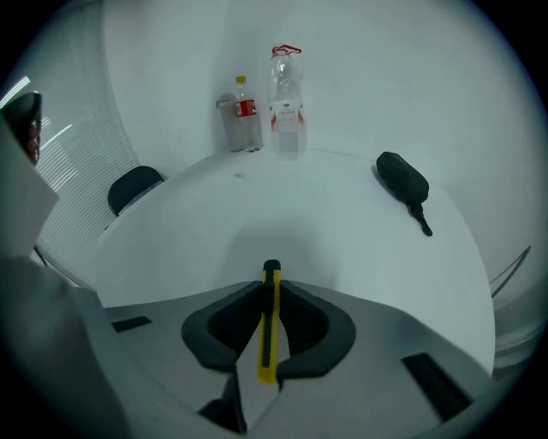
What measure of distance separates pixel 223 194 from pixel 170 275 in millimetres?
179

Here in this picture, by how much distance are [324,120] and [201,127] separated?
22.39 inches

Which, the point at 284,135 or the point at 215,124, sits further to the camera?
the point at 215,124

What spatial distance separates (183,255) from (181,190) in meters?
0.225

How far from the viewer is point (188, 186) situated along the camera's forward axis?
0.314 metres

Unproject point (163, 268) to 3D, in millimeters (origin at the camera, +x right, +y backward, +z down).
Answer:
(-163, -150, 77)

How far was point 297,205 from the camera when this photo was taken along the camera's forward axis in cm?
21.1

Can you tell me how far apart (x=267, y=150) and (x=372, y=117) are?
1.121 ft

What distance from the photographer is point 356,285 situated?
114 mm

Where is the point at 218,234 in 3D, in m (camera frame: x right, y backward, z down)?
(-0.083, -0.185, 0.026)

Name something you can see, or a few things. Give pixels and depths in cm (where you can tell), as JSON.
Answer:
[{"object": "white table", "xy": [325, 224], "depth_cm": 17.6}, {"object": "yellow utility knife", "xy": [270, 321]}]

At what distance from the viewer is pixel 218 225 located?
0.199 meters

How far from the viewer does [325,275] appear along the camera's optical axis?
12.7cm

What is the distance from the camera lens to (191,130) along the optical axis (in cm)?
55.5

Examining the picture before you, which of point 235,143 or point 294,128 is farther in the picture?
point 235,143

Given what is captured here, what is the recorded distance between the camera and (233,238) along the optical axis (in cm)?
17.7

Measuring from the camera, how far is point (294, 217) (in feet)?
0.632

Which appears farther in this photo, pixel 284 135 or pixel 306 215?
pixel 284 135
